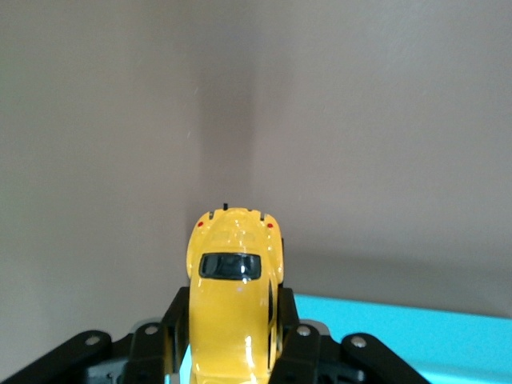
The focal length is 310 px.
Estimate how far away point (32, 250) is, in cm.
36.3
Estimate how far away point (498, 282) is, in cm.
29.5
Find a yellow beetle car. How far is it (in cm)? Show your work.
Pixel: (235, 267)
Edges: (190, 294), (277, 294)
Apparent span = 277 - 190 = 87 px
Actual span ≈ 3.8 cm
Depth = focal length · actual span / apparent span = 310 · 3.8 / 87 = 13.5 cm
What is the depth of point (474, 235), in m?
0.289
